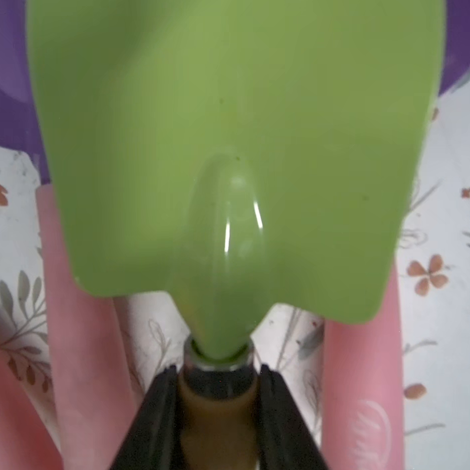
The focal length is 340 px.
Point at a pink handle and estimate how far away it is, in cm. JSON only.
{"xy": [362, 435], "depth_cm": 9.9}
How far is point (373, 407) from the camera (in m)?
0.100
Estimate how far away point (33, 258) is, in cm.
13.5
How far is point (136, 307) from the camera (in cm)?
13.3
